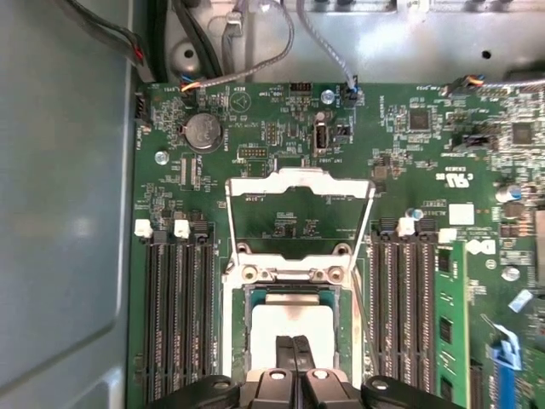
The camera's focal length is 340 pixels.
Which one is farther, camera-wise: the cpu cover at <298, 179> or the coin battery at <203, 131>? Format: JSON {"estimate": "coin battery"}
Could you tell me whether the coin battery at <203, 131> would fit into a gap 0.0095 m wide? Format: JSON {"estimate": false}
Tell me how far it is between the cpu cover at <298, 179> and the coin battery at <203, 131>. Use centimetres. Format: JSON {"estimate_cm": 7.9}
